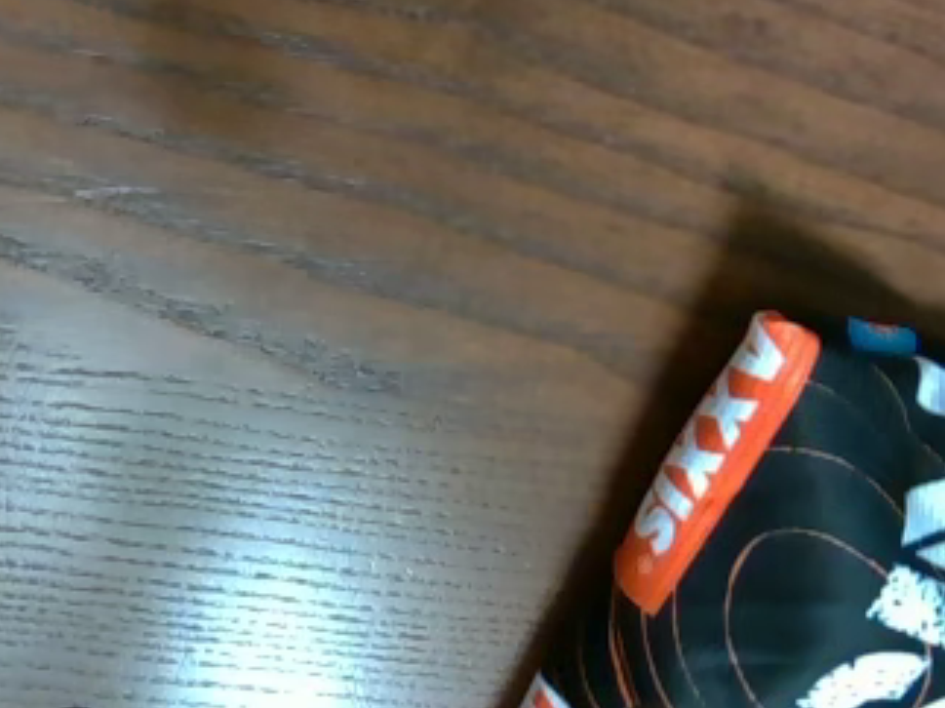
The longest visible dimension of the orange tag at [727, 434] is 6 centimetres.
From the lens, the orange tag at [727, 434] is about 18 centimetres away.
